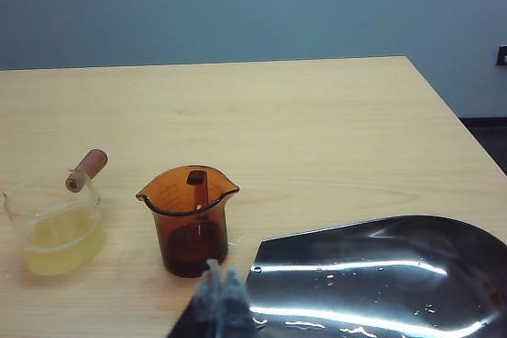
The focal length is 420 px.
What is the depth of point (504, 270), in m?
0.26
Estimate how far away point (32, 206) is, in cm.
33.2
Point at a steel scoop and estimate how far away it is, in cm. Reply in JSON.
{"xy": [395, 277], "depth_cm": 28.3}
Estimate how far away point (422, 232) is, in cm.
29.0
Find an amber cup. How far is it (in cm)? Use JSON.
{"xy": [190, 218], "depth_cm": 27.8}
